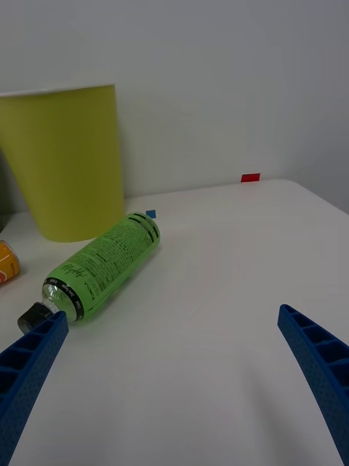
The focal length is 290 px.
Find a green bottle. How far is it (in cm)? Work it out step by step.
Pixel: (102, 267)
Edges: (69, 257), (109, 297)
Size in pixels = sqrt((109 - 69)**2 + (297 - 257)**2) = 57 px
Real size ~ 6.3 cm
Depth = focal length * real size / size in pixels = 290 * 6.3 / 57 = 32.1 cm
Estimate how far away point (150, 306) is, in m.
0.33
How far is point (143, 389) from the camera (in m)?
0.24
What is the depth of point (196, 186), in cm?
65.9
